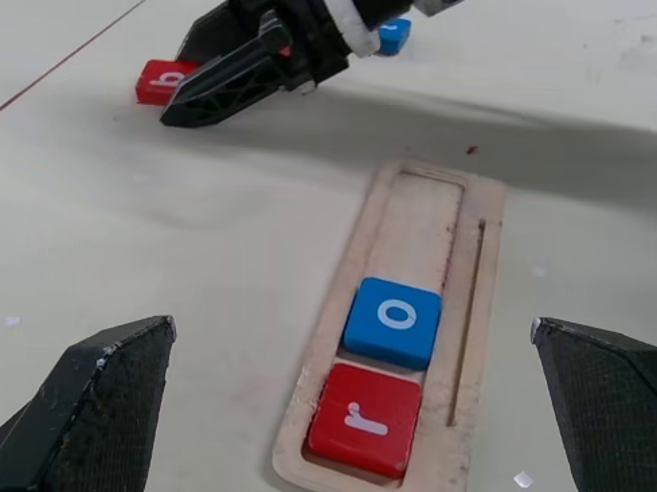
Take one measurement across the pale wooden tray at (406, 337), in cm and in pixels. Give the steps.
Real size ~ 6.2 cm
Edge pixels: (322, 310), (483, 362)
Size in the image = sqrt((483 - 322)**2 + (362 - 310)**2) = 169 px
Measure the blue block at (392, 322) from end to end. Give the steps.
Real size ~ 3.1 cm
Edge pixels: (351, 311), (435, 334)
Size in the image = sqrt((435 - 351)**2 + (334 - 311)**2) = 87 px
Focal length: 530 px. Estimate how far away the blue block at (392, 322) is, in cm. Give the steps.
Depth = focal length * real size / size in the image = 530 * 3.1 / 87 = 18.9 cm
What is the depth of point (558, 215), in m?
0.249
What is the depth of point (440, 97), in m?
0.312
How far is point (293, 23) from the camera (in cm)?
25.0
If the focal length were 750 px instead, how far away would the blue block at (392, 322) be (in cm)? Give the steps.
Depth = focal length * real size / size in the image = 750 * 3.1 / 87 = 26.7 cm
